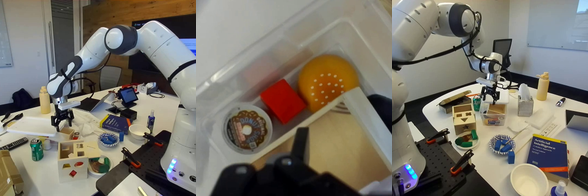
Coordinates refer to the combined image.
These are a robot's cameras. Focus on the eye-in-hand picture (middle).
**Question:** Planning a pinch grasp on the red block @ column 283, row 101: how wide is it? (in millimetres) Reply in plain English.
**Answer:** A gripper closing on the red block @ column 283, row 101 needs an opening of about 39 mm.

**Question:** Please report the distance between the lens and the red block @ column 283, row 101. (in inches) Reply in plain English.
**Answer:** The red block @ column 283, row 101 is at a depth of 10 in.

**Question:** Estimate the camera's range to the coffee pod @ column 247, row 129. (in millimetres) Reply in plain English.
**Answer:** The coffee pod @ column 247, row 129 appears at a camera distance of 241 mm.

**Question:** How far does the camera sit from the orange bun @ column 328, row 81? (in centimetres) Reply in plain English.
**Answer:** Seen from the camera, the orange bun @ column 328, row 81 lies at a depth of 27 cm.

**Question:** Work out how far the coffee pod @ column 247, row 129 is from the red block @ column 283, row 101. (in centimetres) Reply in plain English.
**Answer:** The real-world distance between the coffee pod @ column 247, row 129 and the red block @ column 283, row 101 is approximately 4 cm.

